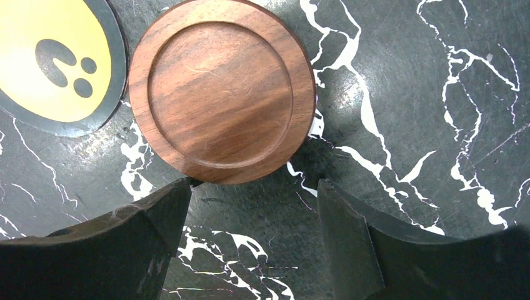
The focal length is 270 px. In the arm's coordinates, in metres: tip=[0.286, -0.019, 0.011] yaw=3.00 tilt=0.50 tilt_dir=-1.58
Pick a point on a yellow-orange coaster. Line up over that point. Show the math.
Yellow-orange coaster: at (53, 62)
Where the gripper would land: (251, 181)
Error right in the picture ≈ -0.095 m
Error up in the picture ≈ 0.064 m
Picture right, in the arm's axes = (cos(yaw), sin(yaw)) = (cos(3.00), sin(3.00)) = (-0.990, 0.141)
Picture up, in the arm's axes = (-sin(yaw), cos(yaw)) = (-0.141, -0.990)
Move = error right · picture right + error up · picture up = -0.095 · (-0.990, 0.141) + 0.064 · (-0.141, -0.990) = (0.085, -0.077) m
Target = tip + move = (0.286, -0.019) + (0.085, -0.077) = (0.371, -0.096) m
Distance to move = √(0.085² + (-0.077)²) = 0.115 m
Lined up before moving (within 0.02 m)? 0.115 ≥ 0.02, so no
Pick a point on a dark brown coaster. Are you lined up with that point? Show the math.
Dark brown coaster: at (222, 90)
Where the gripper would land: (251, 181)
Error right in the picture ≈ -0.012 m
Error up in the picture ≈ 0.052 m
Picture right, in the arm's axes = (cos(yaw), sin(yaw)) = (cos(3.00), sin(3.00)) = (-0.990, 0.141)
Picture up, in the arm's axes = (-sin(yaw), cos(yaw)) = (-0.141, -0.990)
Move = error right · picture right + error up · picture up = -0.012 · (-0.990, 0.141) + 0.052 · (-0.141, -0.990) = (0.005, -0.053) m
Target = tip + move = (0.286, -0.019) + (0.005, -0.053) = (0.291, -0.072) m
Distance to move = √(0.005² + (-0.053)²) = 0.053 m
Lined up (within 0.02 m)? 0.053 ≥ 0.02, so no
